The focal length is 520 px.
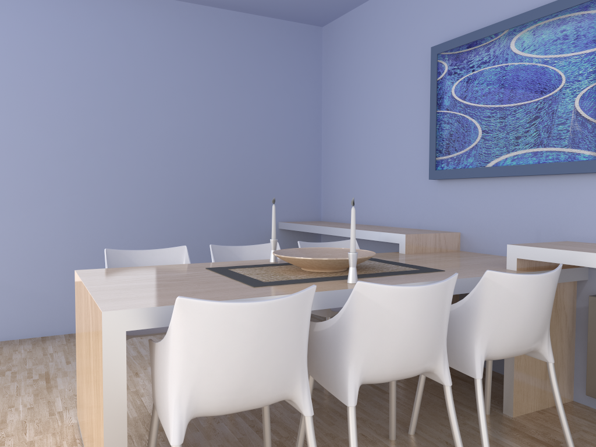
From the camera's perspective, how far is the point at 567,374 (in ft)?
8.82

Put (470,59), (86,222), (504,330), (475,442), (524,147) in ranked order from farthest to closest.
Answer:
(86,222)
(470,59)
(524,147)
(475,442)
(504,330)

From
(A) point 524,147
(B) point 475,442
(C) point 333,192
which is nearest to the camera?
(B) point 475,442

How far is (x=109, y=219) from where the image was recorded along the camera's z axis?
4112 millimetres

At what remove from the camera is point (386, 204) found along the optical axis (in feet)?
13.5

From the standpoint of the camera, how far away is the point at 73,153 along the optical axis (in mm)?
3969

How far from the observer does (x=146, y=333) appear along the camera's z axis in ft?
8.21

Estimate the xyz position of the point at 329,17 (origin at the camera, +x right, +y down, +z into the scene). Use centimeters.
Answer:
(28, -186, 468)

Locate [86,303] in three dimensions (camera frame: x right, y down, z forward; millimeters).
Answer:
(-805, 305, 1965)

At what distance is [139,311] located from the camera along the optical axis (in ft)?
5.25

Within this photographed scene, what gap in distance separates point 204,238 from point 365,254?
225 cm

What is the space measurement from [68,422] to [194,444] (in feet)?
2.20

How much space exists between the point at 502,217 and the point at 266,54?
2645 mm

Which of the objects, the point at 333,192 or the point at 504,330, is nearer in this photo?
the point at 504,330

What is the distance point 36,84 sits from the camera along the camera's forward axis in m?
3.83

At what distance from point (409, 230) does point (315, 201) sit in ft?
5.13

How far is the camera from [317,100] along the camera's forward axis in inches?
195

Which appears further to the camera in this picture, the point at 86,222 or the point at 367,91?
the point at 367,91

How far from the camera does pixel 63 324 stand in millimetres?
3990

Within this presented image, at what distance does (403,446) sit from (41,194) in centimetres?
314

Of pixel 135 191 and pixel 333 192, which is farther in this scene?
pixel 333 192

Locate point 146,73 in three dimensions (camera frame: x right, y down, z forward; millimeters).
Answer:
(-1229, -1224, 4199)

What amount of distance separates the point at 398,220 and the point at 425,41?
1315mm
